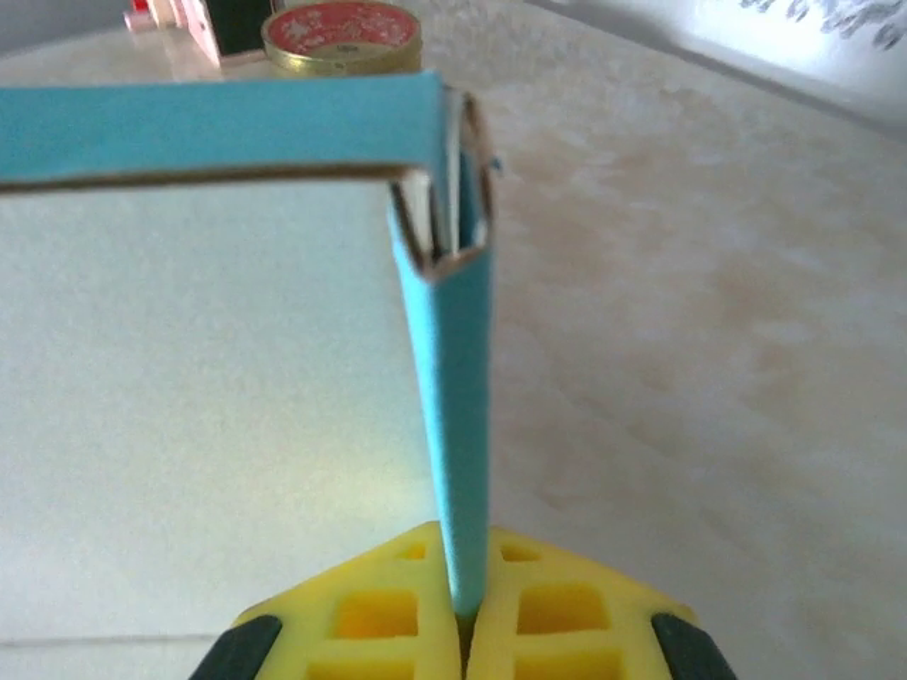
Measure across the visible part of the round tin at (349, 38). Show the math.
Actual size ≈ 9.4 cm
Edge pixels: (262, 38), (420, 38)
Size in pixels = 420 - 262 = 158 px
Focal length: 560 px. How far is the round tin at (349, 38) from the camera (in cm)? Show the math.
Distance from the camera = focal length × actual size / size in pixels = 560 × 9.4 / 158 = 33.3 cm
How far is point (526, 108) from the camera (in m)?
0.363
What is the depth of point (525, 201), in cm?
29.6
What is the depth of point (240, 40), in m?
0.382
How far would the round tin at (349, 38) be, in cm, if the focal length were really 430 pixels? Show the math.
Distance from the camera = focal length × actual size / size in pixels = 430 × 9.4 / 158 = 25.6 cm
